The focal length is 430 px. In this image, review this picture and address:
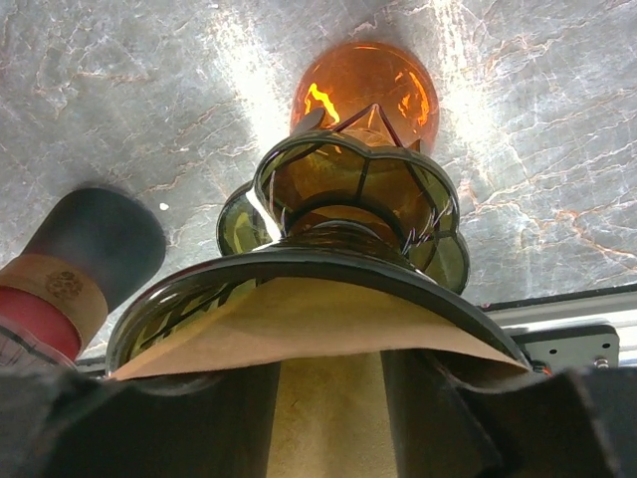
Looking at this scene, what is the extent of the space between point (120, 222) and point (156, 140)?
0.221 ft

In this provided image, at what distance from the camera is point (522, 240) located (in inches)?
11.95

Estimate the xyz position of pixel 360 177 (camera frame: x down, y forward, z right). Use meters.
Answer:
(-0.021, 0.144, 0.014)

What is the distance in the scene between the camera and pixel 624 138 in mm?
252

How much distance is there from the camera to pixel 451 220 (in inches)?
5.95

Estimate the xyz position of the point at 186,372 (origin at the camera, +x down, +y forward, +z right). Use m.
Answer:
(0.023, 0.074, -0.022)

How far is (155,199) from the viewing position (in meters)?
0.33

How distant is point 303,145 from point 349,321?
0.264 feet

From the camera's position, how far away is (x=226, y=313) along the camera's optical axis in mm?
83

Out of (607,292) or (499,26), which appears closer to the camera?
(499,26)

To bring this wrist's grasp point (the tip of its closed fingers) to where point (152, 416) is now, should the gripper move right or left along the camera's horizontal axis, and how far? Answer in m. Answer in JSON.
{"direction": "left", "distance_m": 0.023}

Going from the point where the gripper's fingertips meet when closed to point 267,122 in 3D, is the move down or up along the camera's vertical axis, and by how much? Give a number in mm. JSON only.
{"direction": "up", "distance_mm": 94}

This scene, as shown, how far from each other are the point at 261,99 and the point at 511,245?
0.665 ft

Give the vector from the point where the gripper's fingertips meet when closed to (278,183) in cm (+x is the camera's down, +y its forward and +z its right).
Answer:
(-3.7, 0.2, -1.8)

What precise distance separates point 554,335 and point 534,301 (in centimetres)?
3.9

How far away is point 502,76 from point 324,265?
8.50 inches

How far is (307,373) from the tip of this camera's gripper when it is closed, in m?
0.03

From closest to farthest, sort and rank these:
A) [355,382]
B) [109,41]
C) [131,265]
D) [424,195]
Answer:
[355,382] < [424,195] < [109,41] < [131,265]

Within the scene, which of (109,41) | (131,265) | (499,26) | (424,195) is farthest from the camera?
(131,265)

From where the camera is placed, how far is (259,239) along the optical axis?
0.16m

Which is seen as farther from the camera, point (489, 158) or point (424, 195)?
point (489, 158)

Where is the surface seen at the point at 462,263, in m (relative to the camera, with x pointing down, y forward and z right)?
(0.009, 0.158, 0.054)

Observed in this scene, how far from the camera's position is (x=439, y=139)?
0.887ft

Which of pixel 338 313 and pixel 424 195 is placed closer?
pixel 338 313

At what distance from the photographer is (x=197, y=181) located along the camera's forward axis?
1.037ft

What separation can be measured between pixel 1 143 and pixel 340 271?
1.138ft

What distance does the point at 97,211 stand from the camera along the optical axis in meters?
0.32
